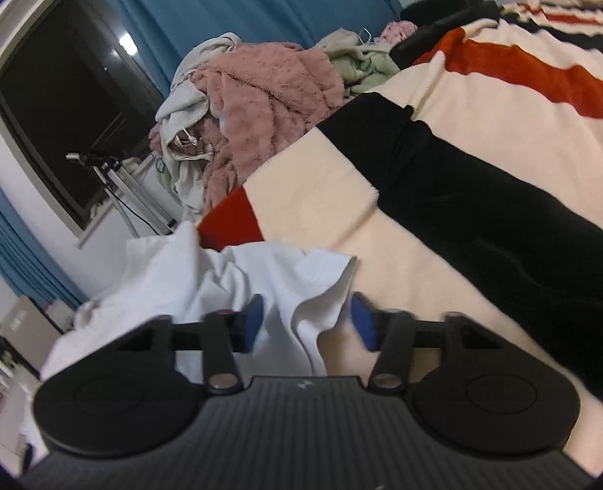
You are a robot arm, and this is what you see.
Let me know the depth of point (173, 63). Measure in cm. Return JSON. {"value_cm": 107.2}
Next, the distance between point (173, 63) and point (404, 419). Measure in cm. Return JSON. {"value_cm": 151.0}
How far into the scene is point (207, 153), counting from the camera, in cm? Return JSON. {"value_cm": 90.2}
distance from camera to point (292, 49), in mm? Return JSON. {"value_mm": 854}
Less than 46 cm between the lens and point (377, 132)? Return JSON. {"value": true}
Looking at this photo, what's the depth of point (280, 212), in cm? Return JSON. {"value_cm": 27.7}
